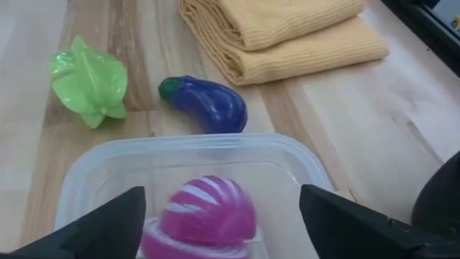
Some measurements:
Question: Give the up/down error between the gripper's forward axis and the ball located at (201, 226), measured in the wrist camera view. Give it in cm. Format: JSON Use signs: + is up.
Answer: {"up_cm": -1.8}

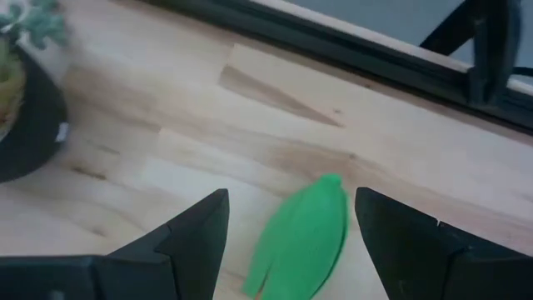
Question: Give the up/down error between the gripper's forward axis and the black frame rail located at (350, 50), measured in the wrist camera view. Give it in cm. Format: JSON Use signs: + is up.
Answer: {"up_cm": 5.6}

